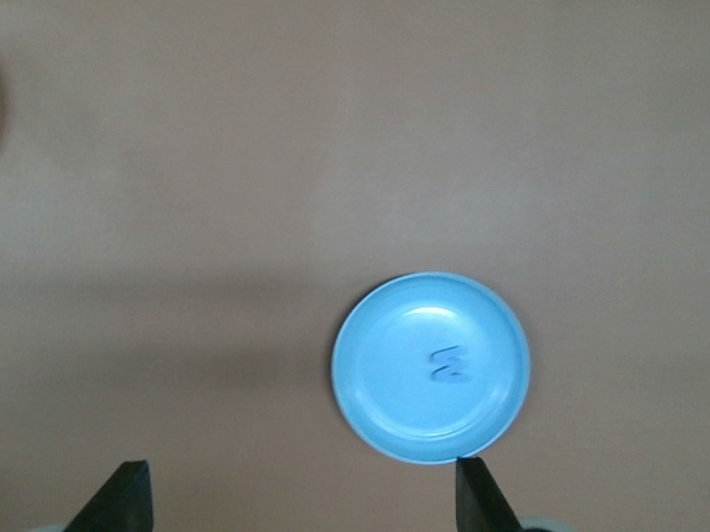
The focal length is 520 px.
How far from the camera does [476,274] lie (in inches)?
21.47

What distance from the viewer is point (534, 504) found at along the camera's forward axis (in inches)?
21.75

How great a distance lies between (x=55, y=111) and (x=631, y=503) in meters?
0.743

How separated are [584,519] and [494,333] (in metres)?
0.229

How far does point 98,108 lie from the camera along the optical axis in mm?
537

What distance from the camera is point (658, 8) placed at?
538 mm

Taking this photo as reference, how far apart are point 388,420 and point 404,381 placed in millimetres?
44

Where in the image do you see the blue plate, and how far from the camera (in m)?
[369,396], 0.539 m

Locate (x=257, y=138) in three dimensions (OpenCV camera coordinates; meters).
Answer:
(-0.102, -0.133, 0.540)

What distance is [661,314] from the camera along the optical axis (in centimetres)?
54.7

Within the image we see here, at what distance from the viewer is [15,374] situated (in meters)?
0.545

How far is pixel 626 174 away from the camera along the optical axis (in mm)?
543

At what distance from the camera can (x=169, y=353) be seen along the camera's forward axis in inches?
21.45

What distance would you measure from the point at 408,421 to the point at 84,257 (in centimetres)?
38.5

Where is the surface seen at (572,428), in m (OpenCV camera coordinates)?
(0.231, 0.173, 0.550)
